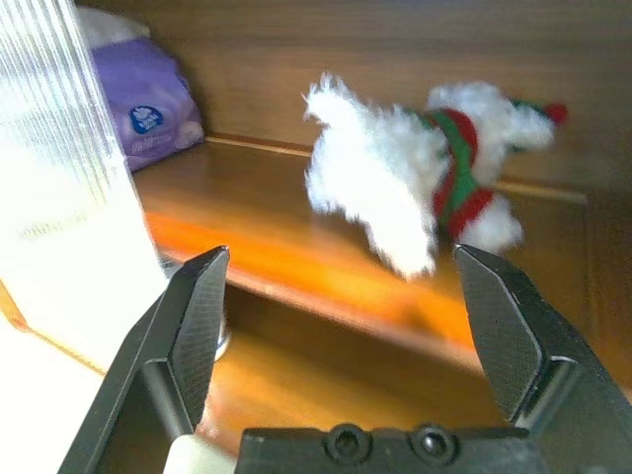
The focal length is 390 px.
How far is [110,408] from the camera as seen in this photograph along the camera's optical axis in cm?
6.4

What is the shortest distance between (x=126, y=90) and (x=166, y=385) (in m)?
0.316

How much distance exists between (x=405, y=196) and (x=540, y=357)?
118 millimetres

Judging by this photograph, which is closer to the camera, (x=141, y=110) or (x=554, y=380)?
(x=554, y=380)

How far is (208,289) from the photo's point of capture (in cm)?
9.4

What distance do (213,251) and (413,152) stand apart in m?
0.124

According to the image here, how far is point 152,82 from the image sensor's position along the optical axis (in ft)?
1.116

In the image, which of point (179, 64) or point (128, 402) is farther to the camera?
point (179, 64)

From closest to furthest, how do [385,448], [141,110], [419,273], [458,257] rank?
[385,448] < [458,257] < [419,273] < [141,110]

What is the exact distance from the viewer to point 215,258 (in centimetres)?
10.2

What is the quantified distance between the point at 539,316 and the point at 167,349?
72 mm

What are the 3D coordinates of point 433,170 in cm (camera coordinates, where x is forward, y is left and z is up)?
(20.1, -6.3, 3.4)

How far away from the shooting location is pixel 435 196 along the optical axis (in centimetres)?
20.4

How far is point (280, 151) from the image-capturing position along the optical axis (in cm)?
35.8

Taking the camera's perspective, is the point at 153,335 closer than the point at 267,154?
Yes

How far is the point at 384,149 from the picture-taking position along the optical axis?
0.615ft

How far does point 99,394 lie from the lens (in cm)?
6.6

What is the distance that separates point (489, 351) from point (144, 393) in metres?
0.075

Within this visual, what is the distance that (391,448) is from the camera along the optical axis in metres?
0.064

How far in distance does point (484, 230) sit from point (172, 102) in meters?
0.285

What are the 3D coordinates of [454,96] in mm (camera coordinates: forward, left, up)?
(239, -89, 86)

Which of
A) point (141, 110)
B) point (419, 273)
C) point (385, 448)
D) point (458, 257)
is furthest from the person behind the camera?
point (141, 110)

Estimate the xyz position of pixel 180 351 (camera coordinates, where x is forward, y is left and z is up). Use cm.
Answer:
(7.4, 2.5, -2.2)
